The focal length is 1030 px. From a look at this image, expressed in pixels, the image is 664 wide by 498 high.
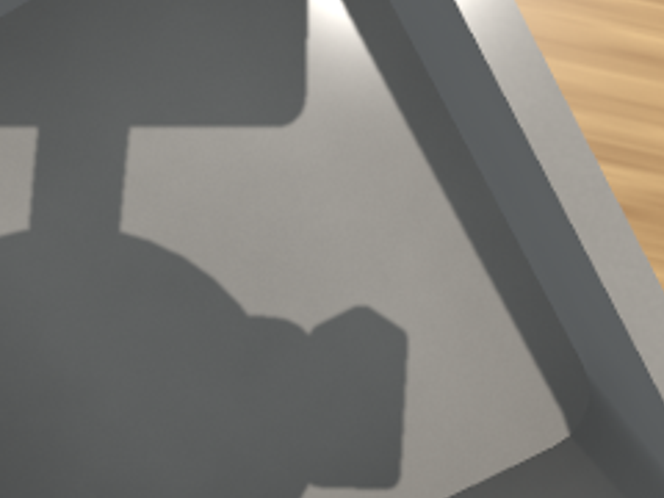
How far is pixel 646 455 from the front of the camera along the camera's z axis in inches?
7.84

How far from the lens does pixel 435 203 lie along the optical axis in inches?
8.67

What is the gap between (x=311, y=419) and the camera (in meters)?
0.231

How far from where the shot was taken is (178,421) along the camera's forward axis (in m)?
0.230

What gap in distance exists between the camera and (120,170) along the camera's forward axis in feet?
0.704

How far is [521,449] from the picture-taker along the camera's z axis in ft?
0.774

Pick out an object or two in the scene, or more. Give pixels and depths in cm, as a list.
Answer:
- bin [148, 291]: 22.2 cm
